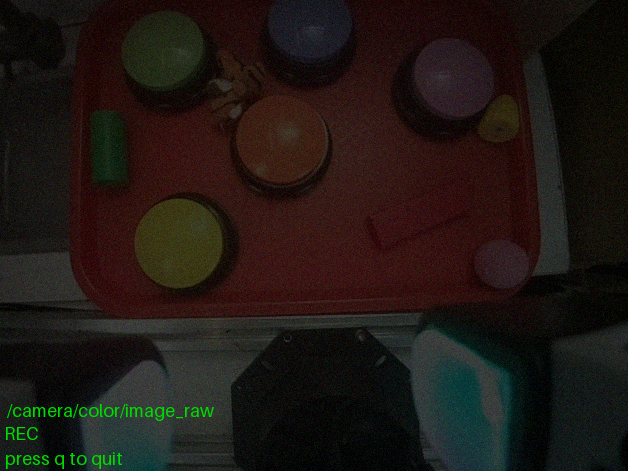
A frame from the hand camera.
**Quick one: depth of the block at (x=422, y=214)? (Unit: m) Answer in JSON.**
{"answer_m": 0.289}

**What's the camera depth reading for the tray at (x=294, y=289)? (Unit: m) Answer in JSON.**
{"answer_m": 0.292}

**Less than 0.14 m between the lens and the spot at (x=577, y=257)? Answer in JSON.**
{"answer": false}

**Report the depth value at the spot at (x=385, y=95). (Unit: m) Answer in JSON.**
{"answer_m": 0.308}

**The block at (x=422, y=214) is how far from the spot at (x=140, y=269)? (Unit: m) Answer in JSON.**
{"answer_m": 0.254}

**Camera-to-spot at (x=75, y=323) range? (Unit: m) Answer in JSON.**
{"answer_m": 0.278}

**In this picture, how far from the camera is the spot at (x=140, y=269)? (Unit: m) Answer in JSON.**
{"answer_m": 0.284}

